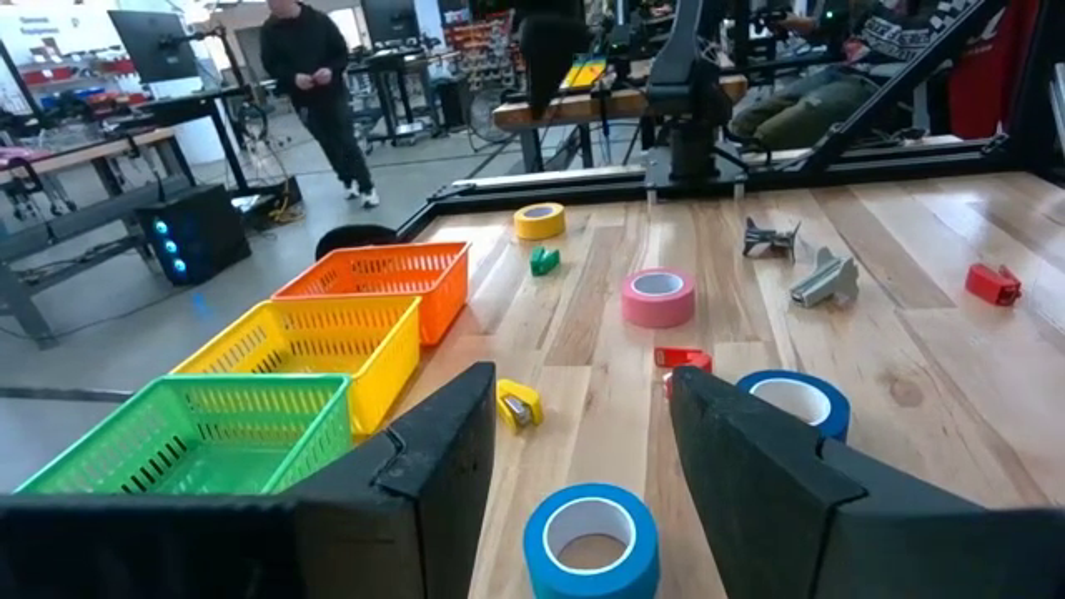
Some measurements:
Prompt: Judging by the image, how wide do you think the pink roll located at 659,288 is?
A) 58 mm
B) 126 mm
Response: A

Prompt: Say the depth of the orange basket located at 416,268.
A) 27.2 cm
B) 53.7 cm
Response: B

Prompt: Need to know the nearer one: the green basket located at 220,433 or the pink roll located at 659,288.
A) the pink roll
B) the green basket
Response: B

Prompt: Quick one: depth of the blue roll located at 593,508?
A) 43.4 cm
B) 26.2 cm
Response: B

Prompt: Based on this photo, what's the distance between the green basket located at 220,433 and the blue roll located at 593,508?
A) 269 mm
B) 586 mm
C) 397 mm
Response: A

